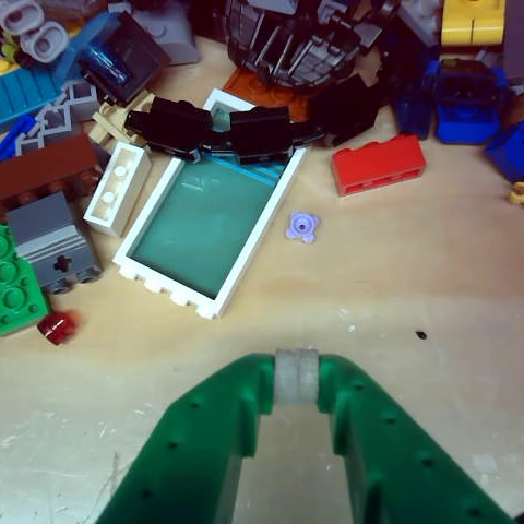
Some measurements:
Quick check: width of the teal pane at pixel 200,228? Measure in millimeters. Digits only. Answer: 40
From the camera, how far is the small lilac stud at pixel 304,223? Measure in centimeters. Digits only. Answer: 16.2
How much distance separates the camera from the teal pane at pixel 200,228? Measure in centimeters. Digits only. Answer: 16.4
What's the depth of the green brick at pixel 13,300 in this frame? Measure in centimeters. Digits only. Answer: 15.5
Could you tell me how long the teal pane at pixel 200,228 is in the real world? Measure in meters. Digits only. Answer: 0.057
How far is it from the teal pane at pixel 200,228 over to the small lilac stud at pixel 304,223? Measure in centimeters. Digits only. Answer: 4.5
